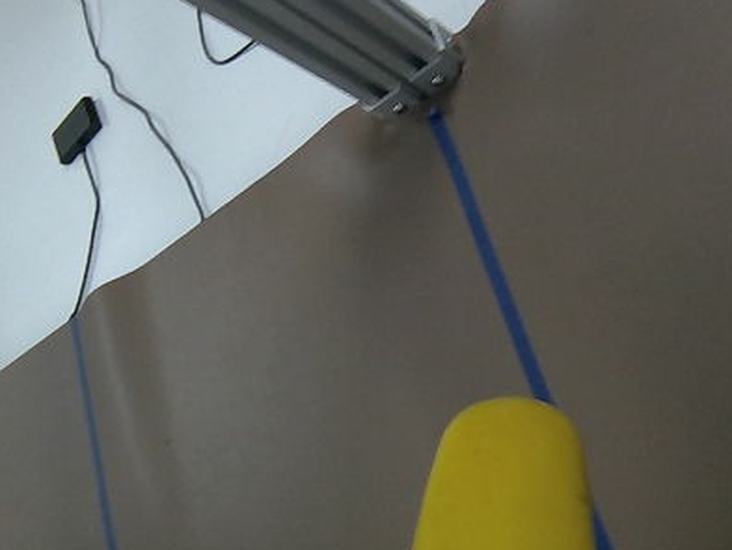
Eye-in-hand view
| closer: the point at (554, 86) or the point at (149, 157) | point at (554, 86) |
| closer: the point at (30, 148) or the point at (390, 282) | point at (390, 282) |
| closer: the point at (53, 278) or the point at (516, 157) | point at (516, 157) |
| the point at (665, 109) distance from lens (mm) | 463 |
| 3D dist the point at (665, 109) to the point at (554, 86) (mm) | 73 |
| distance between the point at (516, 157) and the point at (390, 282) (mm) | 115 |
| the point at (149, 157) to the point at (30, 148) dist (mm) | 236 |
